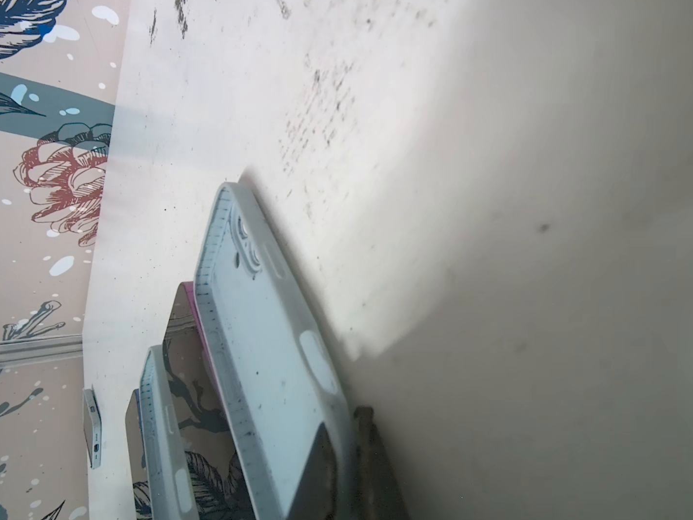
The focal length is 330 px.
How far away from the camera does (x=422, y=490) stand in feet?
0.28

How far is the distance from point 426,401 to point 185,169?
22.1 cm

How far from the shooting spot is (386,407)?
0.10 metres

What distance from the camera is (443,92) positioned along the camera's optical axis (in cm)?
8.1

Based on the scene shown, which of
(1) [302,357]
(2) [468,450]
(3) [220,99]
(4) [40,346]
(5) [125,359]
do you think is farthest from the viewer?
(4) [40,346]

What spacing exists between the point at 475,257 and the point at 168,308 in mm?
253

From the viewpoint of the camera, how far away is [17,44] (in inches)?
15.58

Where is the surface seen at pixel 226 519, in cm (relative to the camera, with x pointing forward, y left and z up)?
(15.4, 5.5, -11.2)

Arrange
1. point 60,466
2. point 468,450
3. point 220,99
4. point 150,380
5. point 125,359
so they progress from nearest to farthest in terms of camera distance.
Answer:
point 468,450
point 220,99
point 150,380
point 125,359
point 60,466

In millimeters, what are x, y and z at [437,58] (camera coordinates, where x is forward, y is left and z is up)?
(82, -23, 48)

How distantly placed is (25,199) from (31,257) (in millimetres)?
136

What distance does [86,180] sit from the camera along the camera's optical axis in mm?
551

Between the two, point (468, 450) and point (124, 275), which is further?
point (124, 275)

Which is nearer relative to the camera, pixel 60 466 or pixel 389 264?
pixel 389 264

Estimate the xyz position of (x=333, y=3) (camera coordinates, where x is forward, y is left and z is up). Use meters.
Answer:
(0.112, 0.005, 0.084)

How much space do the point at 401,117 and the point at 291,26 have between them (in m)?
0.08

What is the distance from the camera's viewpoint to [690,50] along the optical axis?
4.9 cm

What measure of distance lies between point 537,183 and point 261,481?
0.14m

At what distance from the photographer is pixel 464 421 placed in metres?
0.08

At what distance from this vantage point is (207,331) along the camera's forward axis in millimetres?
172

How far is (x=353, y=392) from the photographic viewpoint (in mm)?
105

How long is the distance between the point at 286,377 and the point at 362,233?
0.06 meters
